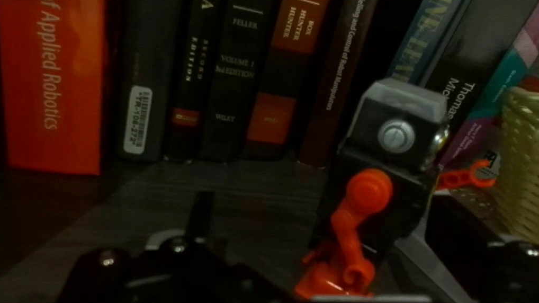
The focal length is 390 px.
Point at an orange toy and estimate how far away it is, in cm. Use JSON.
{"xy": [340, 275], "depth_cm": 15.6}
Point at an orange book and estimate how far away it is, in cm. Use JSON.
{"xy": [50, 2], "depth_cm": 18.8}
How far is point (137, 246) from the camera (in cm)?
18.4
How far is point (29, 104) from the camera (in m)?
0.207
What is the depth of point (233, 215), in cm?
22.4
